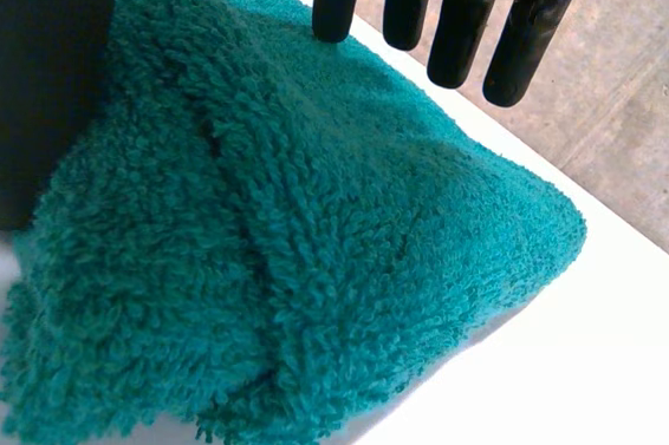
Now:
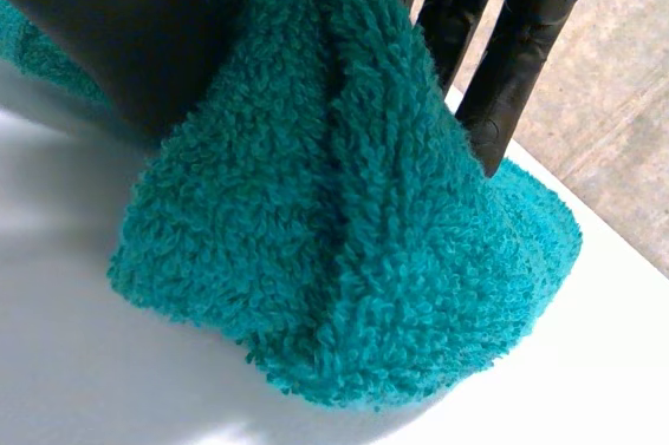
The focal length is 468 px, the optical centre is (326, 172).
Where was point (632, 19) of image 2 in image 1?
[616, 8]
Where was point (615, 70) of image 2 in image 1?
[603, 58]
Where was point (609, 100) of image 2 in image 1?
[600, 88]
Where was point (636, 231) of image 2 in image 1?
[637, 213]
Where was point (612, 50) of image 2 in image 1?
[599, 39]
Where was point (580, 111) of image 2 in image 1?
[573, 100]
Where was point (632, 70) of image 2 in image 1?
[620, 56]
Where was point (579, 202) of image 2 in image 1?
[579, 189]
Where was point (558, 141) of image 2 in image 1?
[554, 130]
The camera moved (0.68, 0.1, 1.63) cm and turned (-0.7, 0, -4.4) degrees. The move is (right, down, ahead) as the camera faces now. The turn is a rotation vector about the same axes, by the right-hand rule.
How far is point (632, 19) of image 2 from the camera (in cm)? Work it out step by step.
Same point in image 1: (616, 8)
Lens distortion: small
With the camera's turn undone = (616, 8) rotated by (0.7, 0, 4.4) degrees = (629, 24)
Parallax in y = 24 - 19 = 5 px, too small to triangulate
Estimated depth: about 56.3 cm
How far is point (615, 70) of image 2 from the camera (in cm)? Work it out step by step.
Same point in image 1: (603, 58)
Lens distortion: small
With the camera's turn undone = (603, 58) rotated by (0.7, 0, 4.4) degrees = (612, 74)
Parallax in y = 74 - 70 = 4 px, too small to triangulate
Estimated depth: about 57.3 cm
